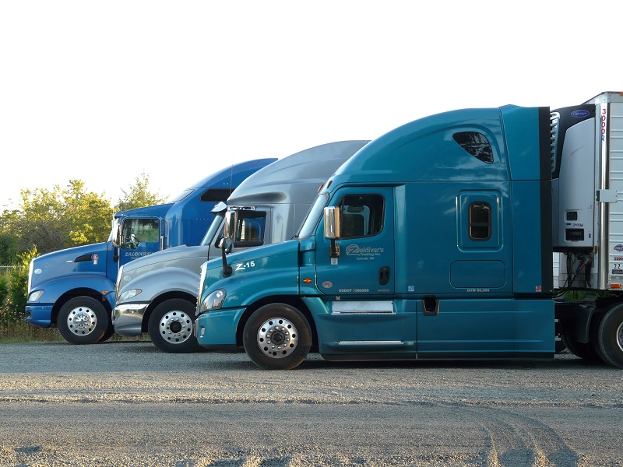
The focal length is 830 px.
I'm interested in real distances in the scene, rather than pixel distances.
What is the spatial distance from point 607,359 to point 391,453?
6486 mm

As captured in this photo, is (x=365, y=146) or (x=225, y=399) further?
(x=365, y=146)

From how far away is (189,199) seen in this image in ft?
56.3

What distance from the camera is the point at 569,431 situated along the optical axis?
6.73 m

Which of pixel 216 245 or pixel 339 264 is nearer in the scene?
pixel 339 264

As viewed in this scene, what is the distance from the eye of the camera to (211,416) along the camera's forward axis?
7.38 metres

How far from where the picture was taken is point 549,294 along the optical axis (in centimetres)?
1130

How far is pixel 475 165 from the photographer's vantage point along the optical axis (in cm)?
1141

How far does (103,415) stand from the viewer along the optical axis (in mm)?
7457

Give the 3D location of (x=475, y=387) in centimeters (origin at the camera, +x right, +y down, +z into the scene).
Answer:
(186, 175, 937)

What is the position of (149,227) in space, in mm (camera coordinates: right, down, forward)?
(-3468, -125, 17656)

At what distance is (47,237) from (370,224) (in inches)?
2330

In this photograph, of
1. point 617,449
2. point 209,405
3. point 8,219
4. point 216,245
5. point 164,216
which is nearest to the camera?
point 617,449

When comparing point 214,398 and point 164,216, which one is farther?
point 164,216

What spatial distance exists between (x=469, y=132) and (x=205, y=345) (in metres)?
4.73

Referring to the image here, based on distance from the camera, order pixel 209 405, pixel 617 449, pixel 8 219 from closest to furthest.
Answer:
pixel 617 449, pixel 209 405, pixel 8 219

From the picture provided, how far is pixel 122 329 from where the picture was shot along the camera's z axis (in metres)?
15.4

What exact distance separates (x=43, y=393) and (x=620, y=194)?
7.75 m

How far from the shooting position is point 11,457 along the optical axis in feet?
19.0

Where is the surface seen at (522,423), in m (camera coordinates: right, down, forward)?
(1.81, 1.63, 7.08)

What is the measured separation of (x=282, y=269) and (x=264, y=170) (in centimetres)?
388

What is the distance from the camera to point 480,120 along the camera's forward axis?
37.7 ft

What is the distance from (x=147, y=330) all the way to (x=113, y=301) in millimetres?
2425
